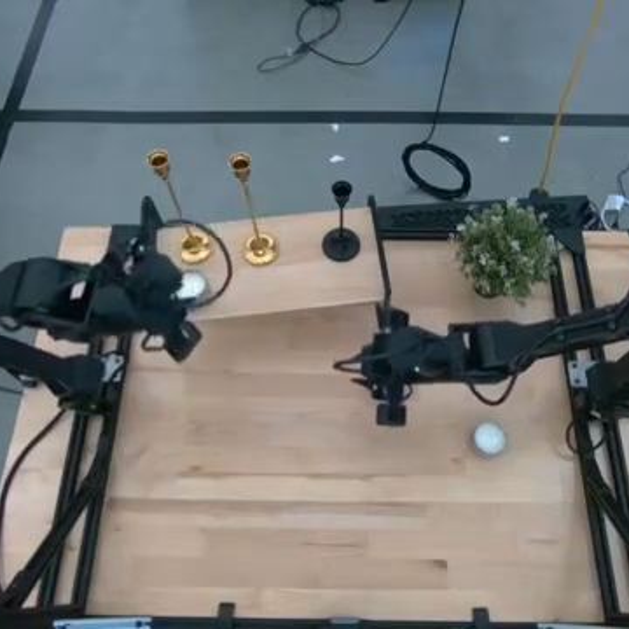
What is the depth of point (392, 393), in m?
0.839
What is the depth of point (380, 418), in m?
0.813
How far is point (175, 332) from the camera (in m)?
0.738
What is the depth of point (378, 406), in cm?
82.0
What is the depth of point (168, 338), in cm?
74.5
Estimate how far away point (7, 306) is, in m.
0.596
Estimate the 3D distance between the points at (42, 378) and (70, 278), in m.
0.321
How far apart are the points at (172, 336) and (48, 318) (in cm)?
17.1
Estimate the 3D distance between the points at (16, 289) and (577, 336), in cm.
65.4
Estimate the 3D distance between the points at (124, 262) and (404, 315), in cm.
41.7
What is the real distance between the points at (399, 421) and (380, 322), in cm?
15.2
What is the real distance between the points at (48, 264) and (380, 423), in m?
0.480
